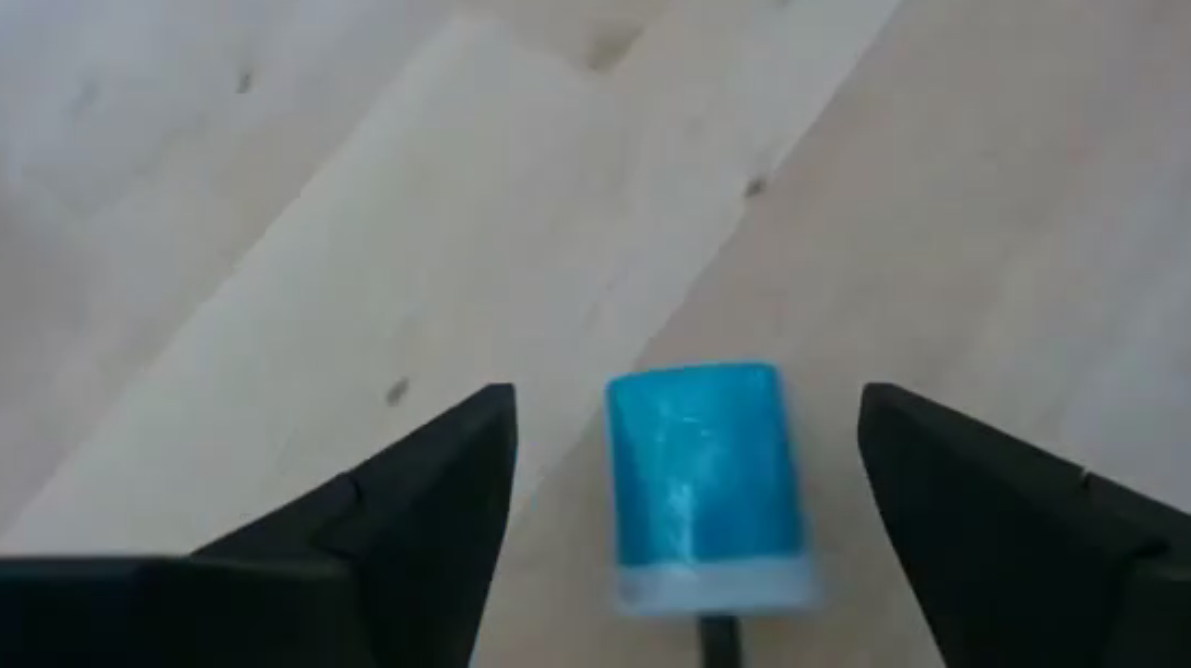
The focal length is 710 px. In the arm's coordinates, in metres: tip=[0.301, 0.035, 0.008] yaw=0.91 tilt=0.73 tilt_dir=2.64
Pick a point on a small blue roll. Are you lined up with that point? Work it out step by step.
Small blue roll: pixel (708, 477)
Spot straight below the gripper: (684, 407)
Gap right in the image ≈ 0.004 m
Gap up in the image ≈ -0.011 m
Image right, in the arm's axes = (cos(yaw), sin(yaw)) = (cos(0.91), sin(0.91)) = (0.614, 0.790)
Image up, in the arm's axes = (-sin(yaw), cos(yaw)) = (-0.790, 0.614)
Move = gap right × image right + gap up × image up = 0.004 × (0.614, 0.790) + (-0.011) × (-0.790, 0.614) = (0.011, -0.004) m
Goal = tip + move = (0.301, 0.035) + (0.011, -0.004) = (0.312, 0.031) m
Distance to move = √(0.011² + (-0.004)²) = 0.012 m
Lined up (within 0.02 m)? 0.012 < 0.02, so yes
